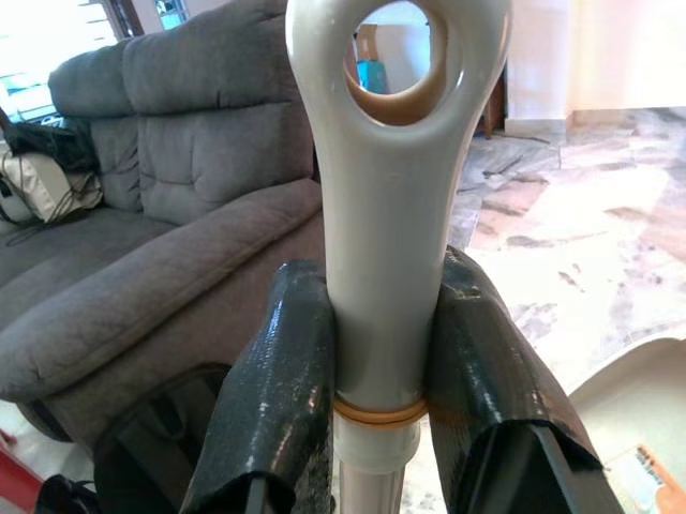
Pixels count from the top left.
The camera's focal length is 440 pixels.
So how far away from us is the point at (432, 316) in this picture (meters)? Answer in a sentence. It's 0.078 m away.
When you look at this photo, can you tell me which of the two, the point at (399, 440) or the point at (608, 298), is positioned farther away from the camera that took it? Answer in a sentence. That's the point at (608, 298).
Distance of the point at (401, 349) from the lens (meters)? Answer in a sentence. Its depth is about 0.079 m.
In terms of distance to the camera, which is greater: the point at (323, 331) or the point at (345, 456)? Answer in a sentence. The point at (345, 456) is further away.
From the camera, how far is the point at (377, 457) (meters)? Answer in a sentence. It's about 0.099 m away.
